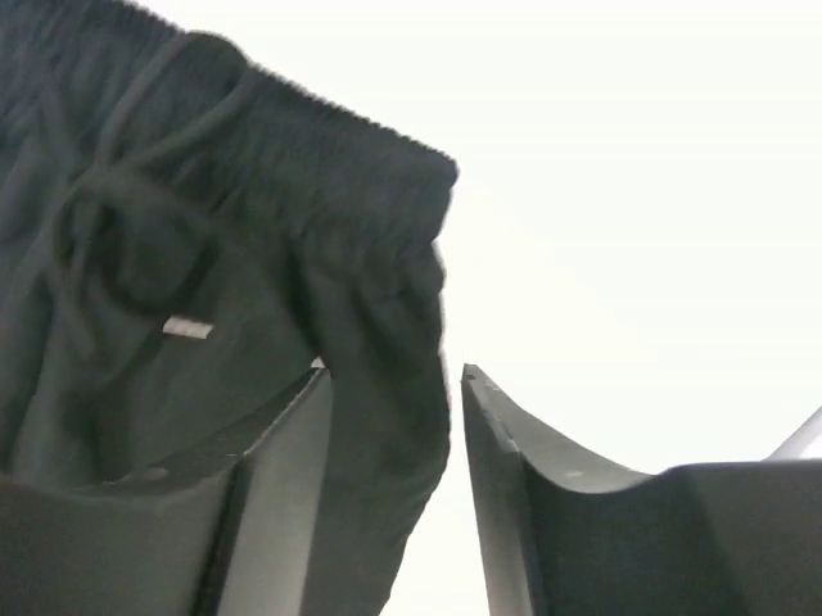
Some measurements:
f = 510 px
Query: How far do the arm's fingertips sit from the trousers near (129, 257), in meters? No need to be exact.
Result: 0.11
